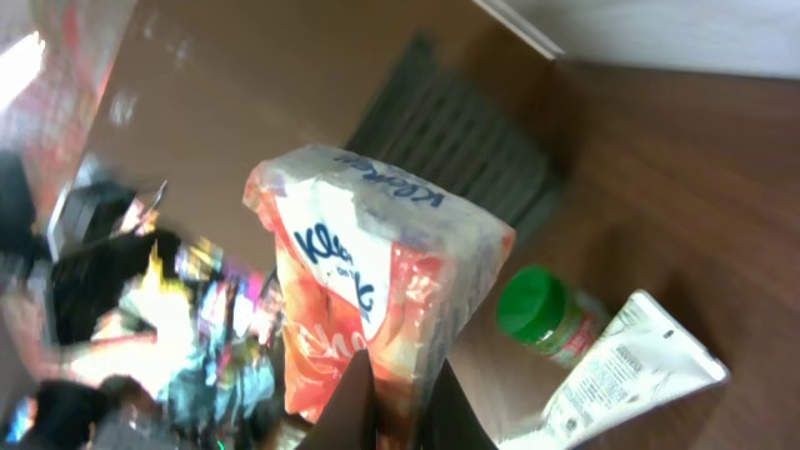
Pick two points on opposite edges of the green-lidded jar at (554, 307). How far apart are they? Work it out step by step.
Actual size ≈ 6.0 cm
Edge pixels: (531, 345), (568, 286)
Apparent size = √((568 - 531)² + (345 - 286)²) = 70 px
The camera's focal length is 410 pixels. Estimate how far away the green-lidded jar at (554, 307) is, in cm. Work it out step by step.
Depth = focal length · actual size / apparent size = 410 · 6.0 / 70 = 35.1 cm
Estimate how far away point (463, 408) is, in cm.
6.7
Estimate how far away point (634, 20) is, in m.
0.455
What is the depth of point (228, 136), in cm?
87.0
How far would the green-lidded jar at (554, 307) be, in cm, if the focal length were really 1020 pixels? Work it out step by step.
Depth = focal length · actual size / apparent size = 1020 · 6.0 / 70 = 87.4 cm
